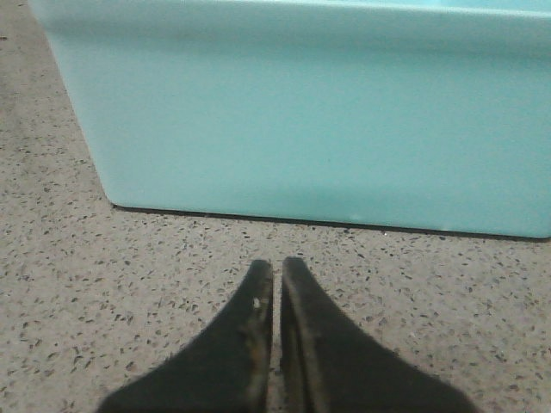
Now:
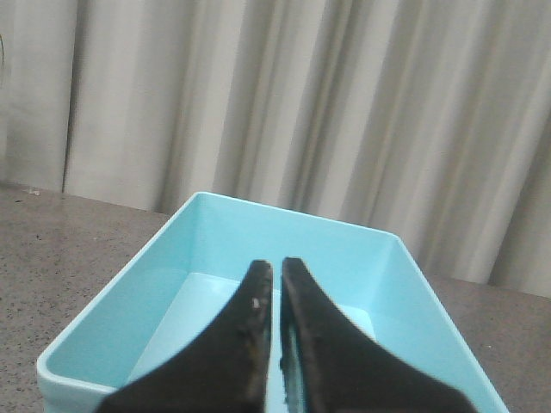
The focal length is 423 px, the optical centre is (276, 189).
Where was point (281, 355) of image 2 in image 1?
moved
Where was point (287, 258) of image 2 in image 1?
moved
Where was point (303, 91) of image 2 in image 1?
out of view
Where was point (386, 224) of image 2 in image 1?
out of view
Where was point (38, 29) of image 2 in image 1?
out of view
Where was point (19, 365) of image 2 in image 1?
[53, 110]
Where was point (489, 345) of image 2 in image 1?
out of view
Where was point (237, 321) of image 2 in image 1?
on the gripper
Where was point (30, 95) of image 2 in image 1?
out of view
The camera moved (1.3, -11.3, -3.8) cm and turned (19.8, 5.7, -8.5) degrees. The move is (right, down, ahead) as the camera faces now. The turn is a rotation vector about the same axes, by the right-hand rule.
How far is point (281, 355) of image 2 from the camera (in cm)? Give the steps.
In image 1: it moved, so can't triangulate
Estimated depth ≈ 10.3 cm
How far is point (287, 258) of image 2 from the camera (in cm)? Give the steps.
In image 1: it moved, so can't triangulate
Estimated depth ≈ 11.3 cm
